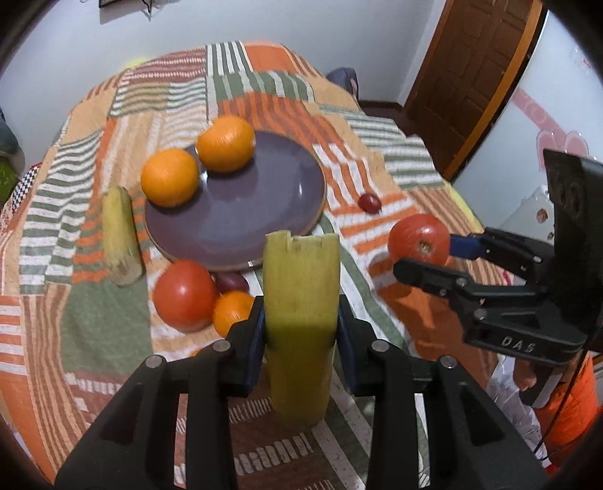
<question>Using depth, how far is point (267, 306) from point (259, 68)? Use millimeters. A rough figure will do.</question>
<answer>Approximately 541 mm.</answer>
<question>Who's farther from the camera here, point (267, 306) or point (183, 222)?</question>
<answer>Point (183, 222).</answer>
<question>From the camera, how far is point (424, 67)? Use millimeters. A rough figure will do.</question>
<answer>Approximately 1357 mm.</answer>
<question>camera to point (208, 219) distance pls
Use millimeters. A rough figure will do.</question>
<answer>Approximately 213 mm.</answer>
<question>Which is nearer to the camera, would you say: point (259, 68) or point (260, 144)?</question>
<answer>Point (260, 144).</answer>
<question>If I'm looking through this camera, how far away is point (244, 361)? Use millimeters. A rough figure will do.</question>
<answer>Approximately 72 mm.</answer>
